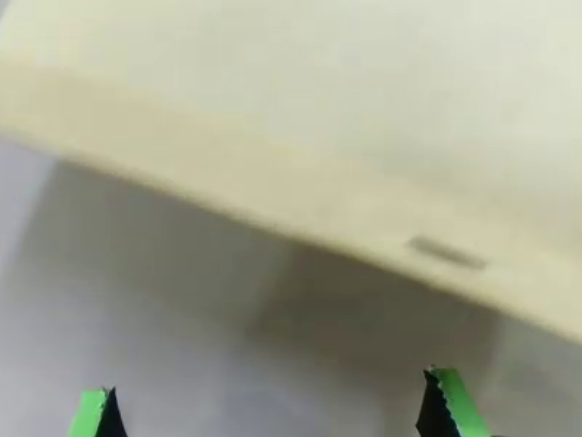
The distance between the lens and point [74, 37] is 4 in.
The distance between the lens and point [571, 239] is 4 in.
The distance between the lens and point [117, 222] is 7 in.
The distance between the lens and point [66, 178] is 7 in.
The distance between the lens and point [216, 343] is 7 in.
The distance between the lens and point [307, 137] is 4 in.
